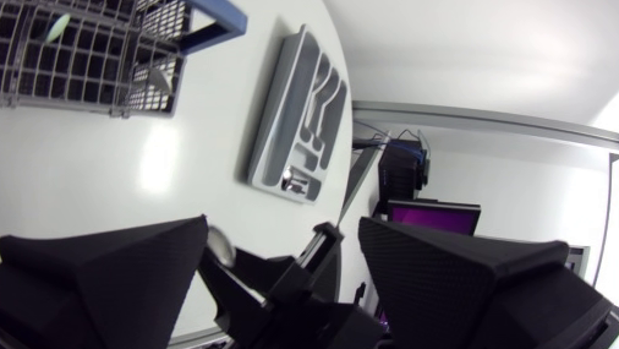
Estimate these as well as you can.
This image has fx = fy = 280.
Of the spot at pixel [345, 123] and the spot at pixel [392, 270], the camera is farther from the spot at pixel [345, 123].
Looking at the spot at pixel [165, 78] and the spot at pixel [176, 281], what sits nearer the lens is the spot at pixel [176, 281].
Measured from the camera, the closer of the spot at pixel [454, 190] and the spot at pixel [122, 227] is the spot at pixel [122, 227].
